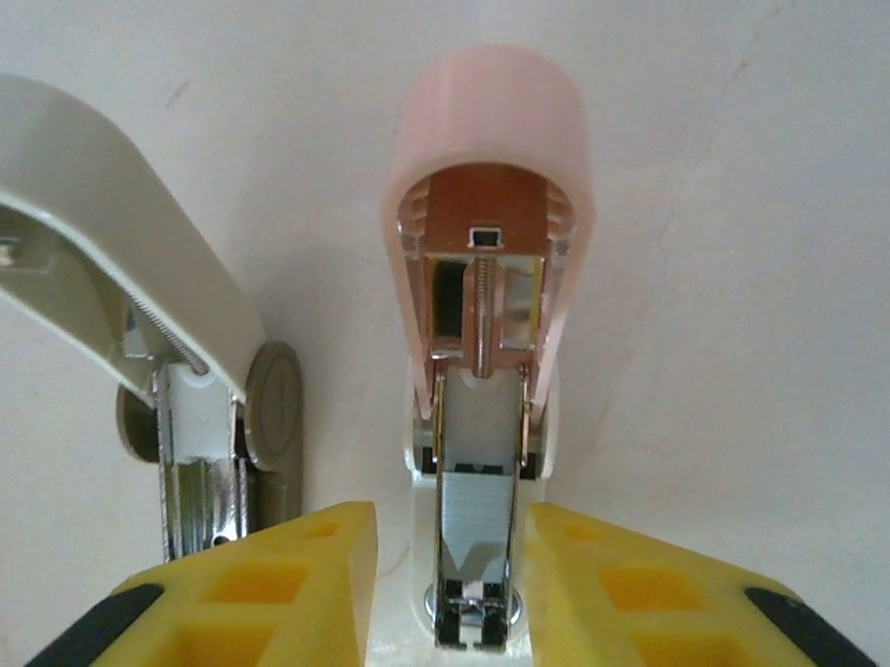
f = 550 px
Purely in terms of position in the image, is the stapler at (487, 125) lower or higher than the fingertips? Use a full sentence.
In the image, the stapler at (487, 125) appears higher than the fingertips.
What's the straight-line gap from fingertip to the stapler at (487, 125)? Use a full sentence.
Measured from the fingertips, the stapler at (487, 125) is 6.9 centimetres away.
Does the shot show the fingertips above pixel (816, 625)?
Yes.
